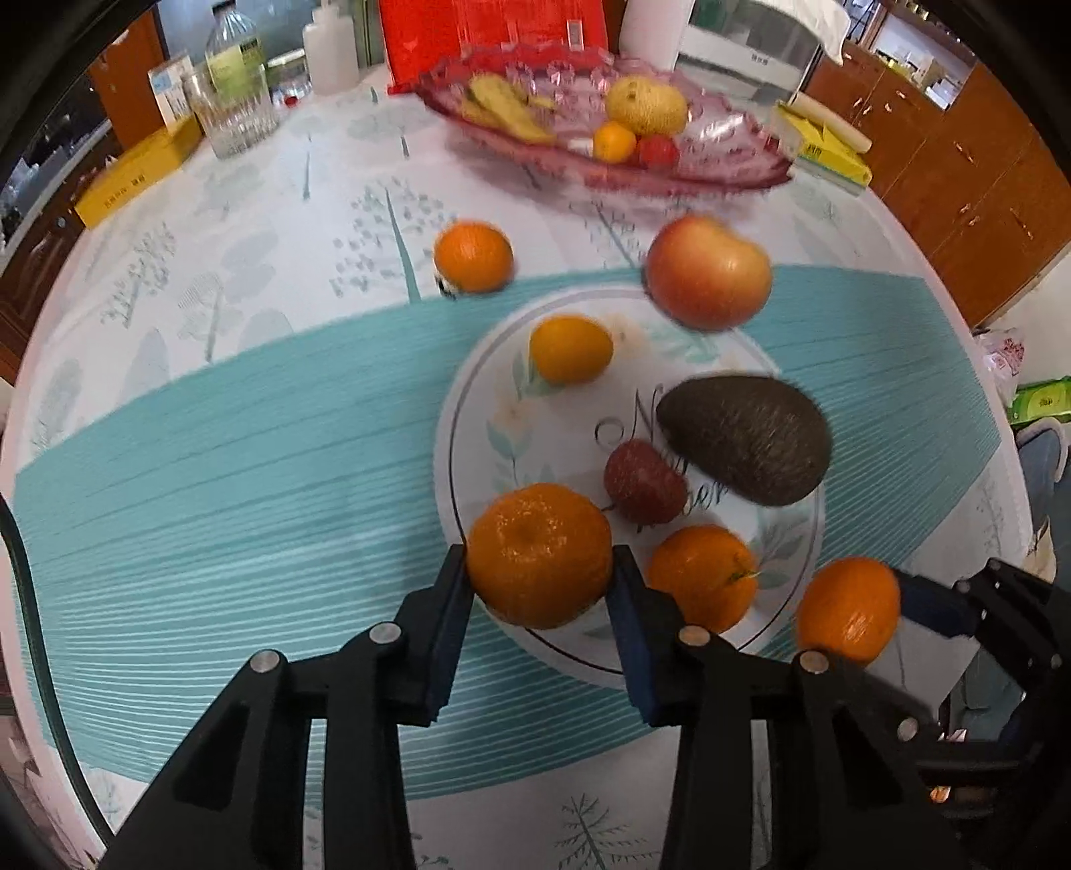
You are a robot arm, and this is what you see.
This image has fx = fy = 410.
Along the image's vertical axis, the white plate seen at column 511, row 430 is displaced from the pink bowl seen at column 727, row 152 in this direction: down.
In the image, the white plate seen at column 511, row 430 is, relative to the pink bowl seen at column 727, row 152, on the left.
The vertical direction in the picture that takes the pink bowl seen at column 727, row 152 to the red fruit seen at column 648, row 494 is down.
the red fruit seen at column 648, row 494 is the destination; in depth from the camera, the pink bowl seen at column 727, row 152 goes closer
